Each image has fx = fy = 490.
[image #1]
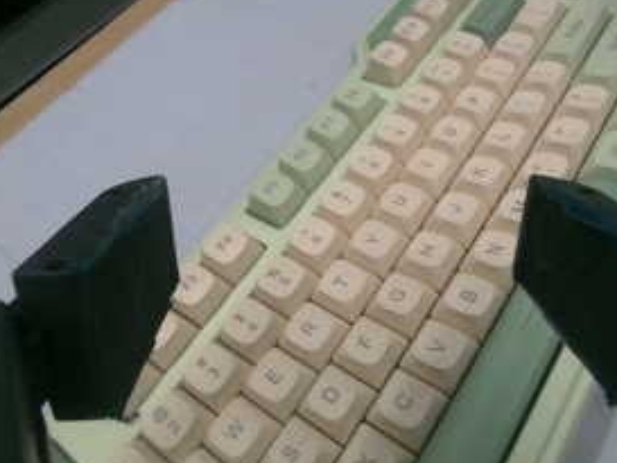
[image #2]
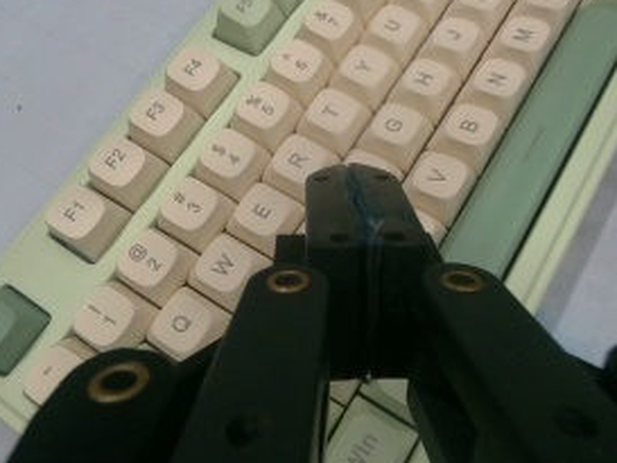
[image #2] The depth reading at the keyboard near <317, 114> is 6 inches.
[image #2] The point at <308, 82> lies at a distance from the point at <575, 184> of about 3 inches.
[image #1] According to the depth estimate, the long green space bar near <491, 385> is 5 inches from the camera.
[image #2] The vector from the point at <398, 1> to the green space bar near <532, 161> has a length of 3 inches.
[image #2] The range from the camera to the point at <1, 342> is 5 inches.
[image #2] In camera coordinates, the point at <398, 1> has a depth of 6 inches.
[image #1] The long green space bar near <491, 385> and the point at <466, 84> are 5 inches apart.
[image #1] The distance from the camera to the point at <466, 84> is 8 inches.
